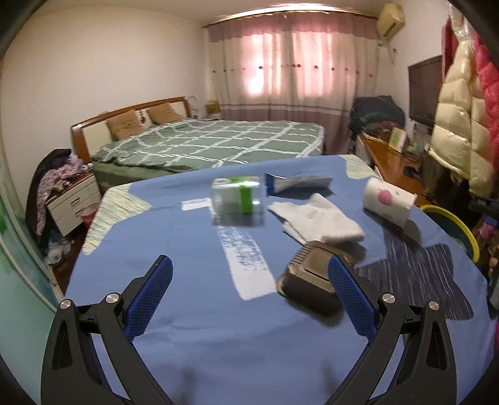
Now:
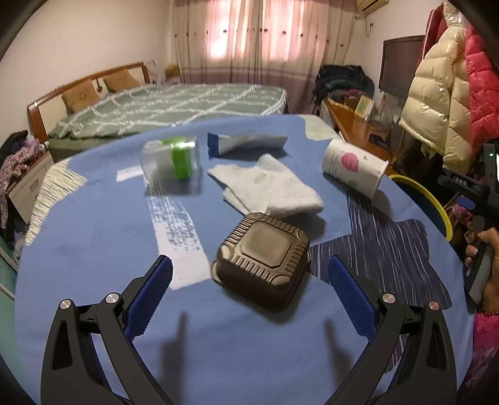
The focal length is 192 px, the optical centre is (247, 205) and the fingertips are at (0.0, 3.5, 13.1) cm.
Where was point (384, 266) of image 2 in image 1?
[413, 284]
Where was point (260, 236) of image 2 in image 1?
[318, 258]
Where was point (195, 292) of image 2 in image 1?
[263, 302]
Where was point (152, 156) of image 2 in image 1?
[221, 191]
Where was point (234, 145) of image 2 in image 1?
[288, 185]
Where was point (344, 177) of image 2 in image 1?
[380, 211]
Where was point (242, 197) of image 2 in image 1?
[299, 229]
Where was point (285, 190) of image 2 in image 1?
[334, 223]
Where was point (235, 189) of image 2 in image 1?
[293, 223]
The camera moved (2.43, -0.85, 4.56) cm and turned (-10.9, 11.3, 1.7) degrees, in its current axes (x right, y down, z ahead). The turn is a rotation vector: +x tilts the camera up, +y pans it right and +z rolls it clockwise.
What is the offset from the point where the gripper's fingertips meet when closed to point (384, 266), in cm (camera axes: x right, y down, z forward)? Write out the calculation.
Match in image 1: (413, 284)
Lens distortion: too large to triangulate
Depth by eye ≈ 15.4 cm
Right of the camera ≈ 14.3 cm
Down from the camera ≈ 6.4 cm
Offset = (right, down, depth) − fingertips = (14.3, 6.4, 15.4) − (0.0, 3.5, 13.1) = (14.3, 2.9, 2.3) cm
Would closing now pinch that exact spot? no
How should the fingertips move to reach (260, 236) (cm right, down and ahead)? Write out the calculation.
Match in image 1: (318, 258)
Lens distortion: too large to triangulate
Depth by eye ≈ 14.6 cm
Right of the camera = (x − centre x) × depth ÷ focal length = (260 − 247) × 14.6 ÷ 192 = 1.0 cm
Down from the camera = (y − centre y) × depth ÷ focal length = (236 − 205) × 14.6 ÷ 192 = 2.4 cm
Offset = (right, down, depth) − fingertips = (1.0, 2.4, 14.6) − (0.0, 3.5, 13.1) = (1.0, -1.1, 1.5) cm
Would closing now pinch that exact spot? no
